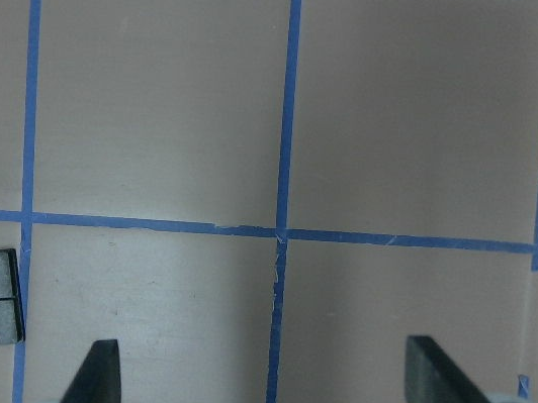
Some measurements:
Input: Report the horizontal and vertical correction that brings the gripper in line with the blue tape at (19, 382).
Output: It needs 20.9 cm left and 16.8 cm down.
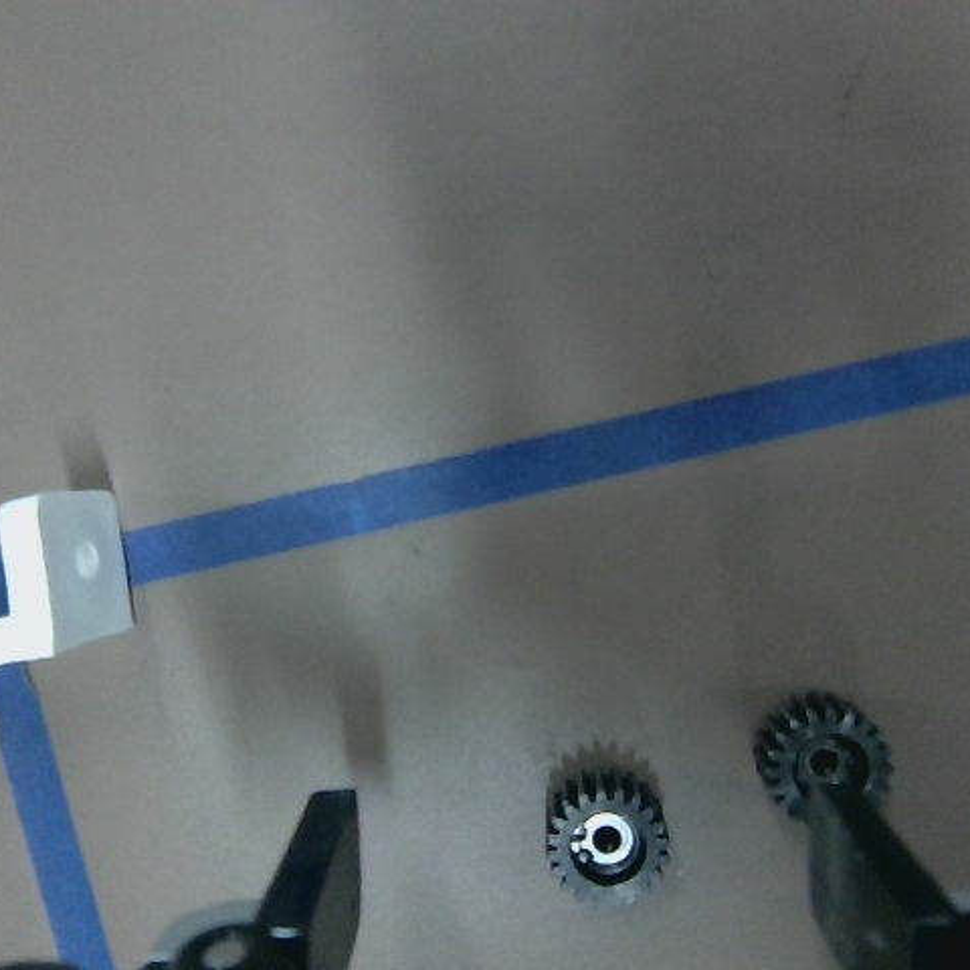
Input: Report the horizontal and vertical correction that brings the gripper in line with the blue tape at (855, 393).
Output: It needs 4.8 cm right and 7.3 cm up.
